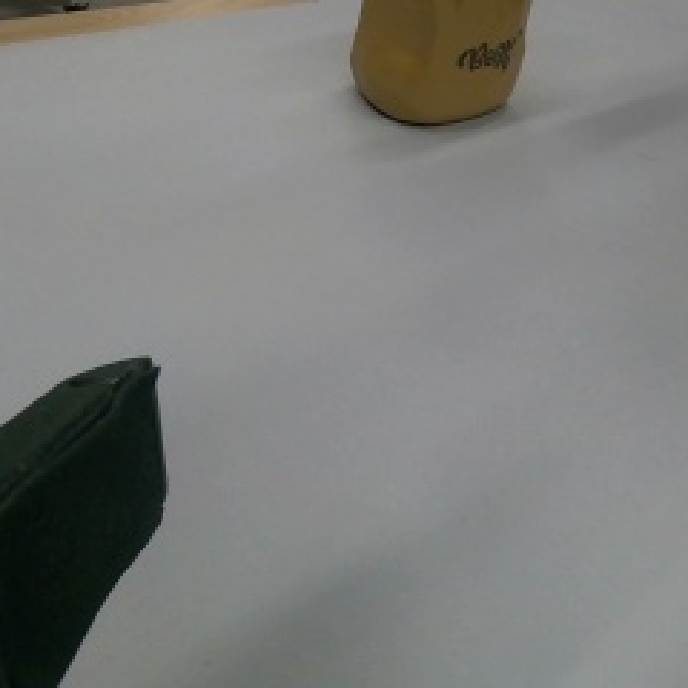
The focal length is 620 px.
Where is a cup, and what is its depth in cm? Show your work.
Location: (434, 64)
Edges: (351, 63), (520, 63)
Span in the image = 520 - 351 = 169 px
Real span ~ 8.1 cm
Depth = focal length * real span / span in the image = 620 * 8.1 / 169 = 29.7 cm
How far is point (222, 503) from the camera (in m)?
0.153
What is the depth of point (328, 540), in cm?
14.8
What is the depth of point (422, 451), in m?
0.169
